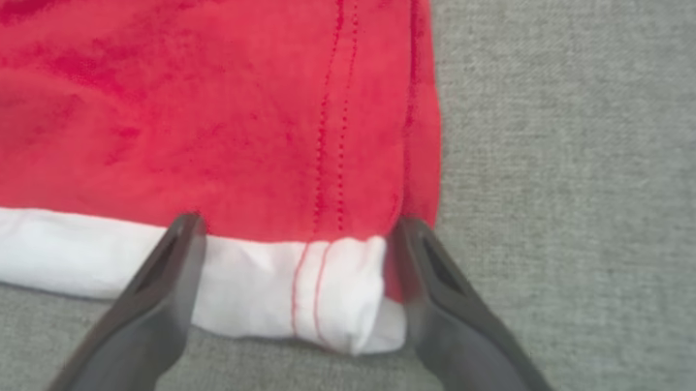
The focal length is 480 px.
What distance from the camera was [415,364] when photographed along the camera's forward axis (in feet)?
0.311

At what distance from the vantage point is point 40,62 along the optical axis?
12.8 centimetres

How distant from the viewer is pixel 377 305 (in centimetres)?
9.0

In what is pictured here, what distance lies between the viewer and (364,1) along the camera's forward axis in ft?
0.394

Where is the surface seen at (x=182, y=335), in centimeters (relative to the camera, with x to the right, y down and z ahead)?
(-3.0, 2.6, 8.5)

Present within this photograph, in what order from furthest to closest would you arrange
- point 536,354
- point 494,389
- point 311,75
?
point 311,75, point 536,354, point 494,389

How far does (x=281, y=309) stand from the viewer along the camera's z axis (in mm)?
95

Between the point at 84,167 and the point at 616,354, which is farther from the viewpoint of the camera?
the point at 84,167

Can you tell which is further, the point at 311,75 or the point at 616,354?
the point at 311,75

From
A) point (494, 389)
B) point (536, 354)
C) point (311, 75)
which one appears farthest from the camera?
point (311, 75)

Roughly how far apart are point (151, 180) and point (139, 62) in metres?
0.036

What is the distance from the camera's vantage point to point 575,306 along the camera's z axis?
95 millimetres

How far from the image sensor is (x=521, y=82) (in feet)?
0.377

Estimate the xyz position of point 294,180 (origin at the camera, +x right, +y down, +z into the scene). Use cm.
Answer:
(-1.2, -0.3, 10.6)

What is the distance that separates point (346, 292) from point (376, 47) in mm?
59

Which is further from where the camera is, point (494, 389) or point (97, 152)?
point (97, 152)

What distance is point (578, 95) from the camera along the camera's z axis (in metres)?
0.112

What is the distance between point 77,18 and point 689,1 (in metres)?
0.158

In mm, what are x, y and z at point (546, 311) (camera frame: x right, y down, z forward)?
(36, 22, 95)

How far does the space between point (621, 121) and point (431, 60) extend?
1.64 inches

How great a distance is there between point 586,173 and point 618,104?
0.73 inches

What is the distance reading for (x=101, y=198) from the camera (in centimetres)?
11.2

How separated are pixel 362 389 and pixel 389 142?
0.165ft
